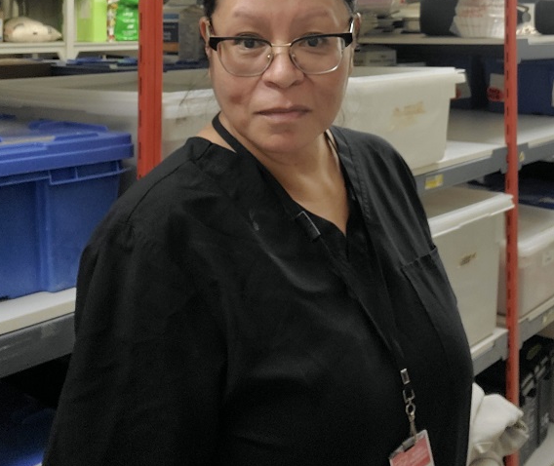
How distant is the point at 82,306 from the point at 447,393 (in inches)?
20.4

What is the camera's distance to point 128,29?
5057mm

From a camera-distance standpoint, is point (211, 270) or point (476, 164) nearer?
point (211, 270)

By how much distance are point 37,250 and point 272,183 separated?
0.54m

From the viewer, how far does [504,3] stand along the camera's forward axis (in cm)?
238

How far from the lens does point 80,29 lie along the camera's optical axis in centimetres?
487

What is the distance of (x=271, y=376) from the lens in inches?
38.4

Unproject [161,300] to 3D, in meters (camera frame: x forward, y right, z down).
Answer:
(0.94, -0.13, 0.08)

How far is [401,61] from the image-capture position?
313 centimetres

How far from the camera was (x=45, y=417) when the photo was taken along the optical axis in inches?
65.3

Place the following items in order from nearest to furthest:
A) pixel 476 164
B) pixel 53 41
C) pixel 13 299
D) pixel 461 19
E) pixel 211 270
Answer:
1. pixel 211 270
2. pixel 13 299
3. pixel 476 164
4. pixel 461 19
5. pixel 53 41

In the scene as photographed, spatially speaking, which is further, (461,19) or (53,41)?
(53,41)

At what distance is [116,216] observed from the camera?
98 centimetres

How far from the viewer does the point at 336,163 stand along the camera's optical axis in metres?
1.22

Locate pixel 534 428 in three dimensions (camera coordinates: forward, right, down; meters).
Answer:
(2.86, 0.91, 0.70)

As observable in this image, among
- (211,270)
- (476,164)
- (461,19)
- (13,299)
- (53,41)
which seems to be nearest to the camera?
(211,270)

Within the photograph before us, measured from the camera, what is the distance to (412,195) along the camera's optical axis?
4.36ft

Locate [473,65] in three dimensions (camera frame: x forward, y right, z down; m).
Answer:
(3.23, 0.78, -0.67)

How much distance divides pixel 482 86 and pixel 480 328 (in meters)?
1.28

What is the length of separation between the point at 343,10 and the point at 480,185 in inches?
78.9

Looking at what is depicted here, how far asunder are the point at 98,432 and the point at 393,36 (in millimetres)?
2323

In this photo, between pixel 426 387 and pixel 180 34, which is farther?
pixel 180 34

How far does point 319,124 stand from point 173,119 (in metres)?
0.44
